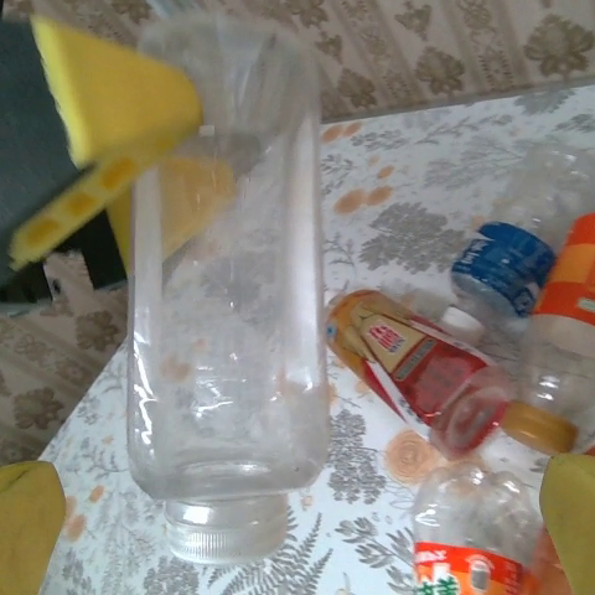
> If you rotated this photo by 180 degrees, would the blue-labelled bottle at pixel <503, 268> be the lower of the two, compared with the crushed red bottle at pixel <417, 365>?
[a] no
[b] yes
b
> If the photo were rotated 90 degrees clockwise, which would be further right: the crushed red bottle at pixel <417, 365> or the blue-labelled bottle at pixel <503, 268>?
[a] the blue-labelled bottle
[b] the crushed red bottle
a
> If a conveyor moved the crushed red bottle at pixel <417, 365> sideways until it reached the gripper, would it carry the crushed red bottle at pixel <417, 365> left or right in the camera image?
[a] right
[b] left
b
